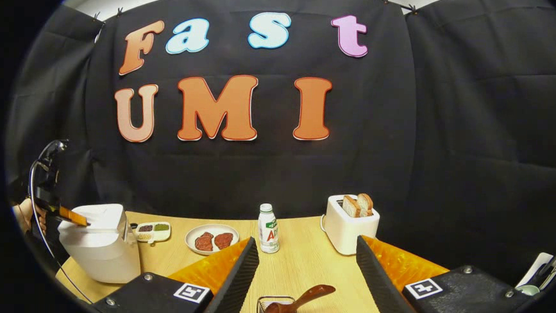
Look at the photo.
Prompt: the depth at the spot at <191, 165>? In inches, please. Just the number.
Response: 34.2

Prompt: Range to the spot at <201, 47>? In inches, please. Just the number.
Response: 29.8

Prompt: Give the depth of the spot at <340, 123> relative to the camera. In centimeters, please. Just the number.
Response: 87.9

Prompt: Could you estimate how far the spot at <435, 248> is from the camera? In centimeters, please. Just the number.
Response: 64.5

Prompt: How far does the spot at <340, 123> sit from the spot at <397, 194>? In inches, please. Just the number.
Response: 20.9

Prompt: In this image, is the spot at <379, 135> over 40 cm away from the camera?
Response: Yes

